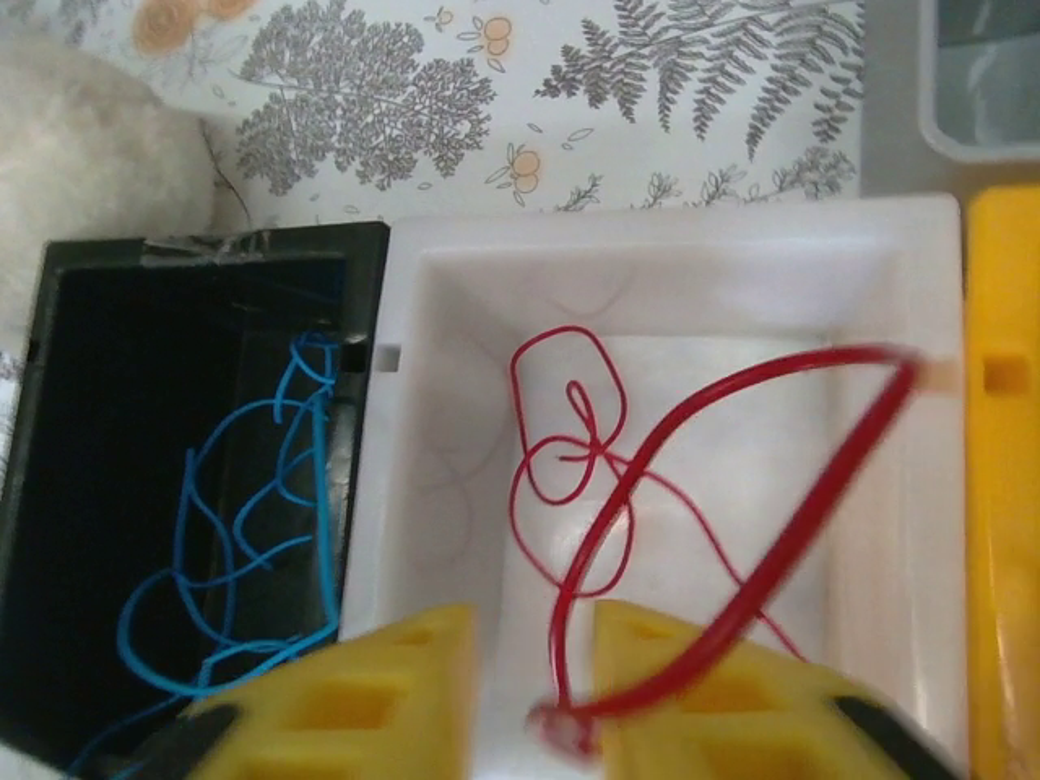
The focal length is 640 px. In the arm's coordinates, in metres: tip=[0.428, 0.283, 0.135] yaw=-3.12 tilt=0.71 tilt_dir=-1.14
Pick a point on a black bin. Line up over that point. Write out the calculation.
Black bin: pixel (98, 407)
Going straight down, the gripper lands at: (645, 571)
Error right in the picture ≈ -0.162 m
Error up in the picture ≈ 0.054 m
Picture right, in the arm's axes = (cos(yaw), sin(yaw)) = (cos(-3.12), sin(-3.12)) = (-1.000, -0.022)
Picture up, in the arm's axes = (-sin(yaw), cos(yaw)) = (0.022, -1.000)
Move = error right × picture right + error up × picture up = -0.162 × (-1.000, -0.022) + 0.054 × (0.022, -1.000) = (0.163, -0.050) m
New position = tip + move = (0.428, 0.283) + (0.163, -0.050) = (0.591, 0.233) m
Distance to move = √(0.163² + (-0.050)²) = 0.170 m
Lined up to begin with (within 0.02 m)? 0.170 ≥ 0.02, so no
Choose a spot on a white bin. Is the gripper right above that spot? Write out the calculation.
White bin: pixel (684, 242)
Going straight down, the gripper lands at: (645, 571)
Error right in the picture ≈ 0.024 m
Error up in the picture ≈ 0.073 m
Picture right, in the arm's axes = (cos(yaw), sin(yaw)) = (cos(-3.12), sin(-3.12)) = (-1.000, -0.022)
Picture up, in the arm's axes = (-sin(yaw), cos(yaw)) = (0.022, -1.000)
Move = error right × picture right + error up × picture up = 0.024 × (-1.000, -0.022) + 0.073 × (0.022, -1.000) = (-0.022, -0.074) m
New position = tip + move = (0.428, 0.283) + (-0.022, -0.074) = (0.406, 0.209) m
Distance to move = √((-0.022)² + (-0.074)²) = 0.077 m
Lined up (within 0.02 m)? 0.077 ≥ 0.02, so no
